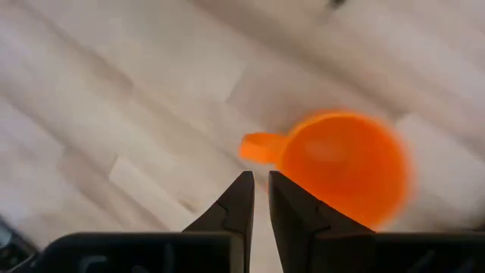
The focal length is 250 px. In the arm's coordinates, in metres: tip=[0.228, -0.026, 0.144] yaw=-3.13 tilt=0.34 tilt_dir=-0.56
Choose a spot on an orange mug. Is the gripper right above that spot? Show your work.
Orange mug: at (339, 155)
Where the gripper would land: (293, 130)
Offset right in the picture ≈ 0.047 m
Offset up in the picture ≈ -0.024 m
Picture right, in the arm's axes = (cos(yaw), sin(yaw)) = (cos(-3.13), sin(-3.13)) = (-1.000, -0.012)
Picture up, in the arm's axes = (-sin(yaw), cos(yaw)) = (0.012, -1.000)
Move = offset right × picture right + offset up × picture up = 0.047 × (-1.000, -0.012) + (-0.024) × (0.012, -1.000) = (-0.047, 0.023) m
Goal = tip + move = (0.228, -0.026) + (-0.047, 0.023) = (0.181, -0.003) m
Length of the move = √((-0.047)² + 0.023²) = 0.052 m
Lined up (within 0.02 m)? 0.052 ≥ 0.02, so no
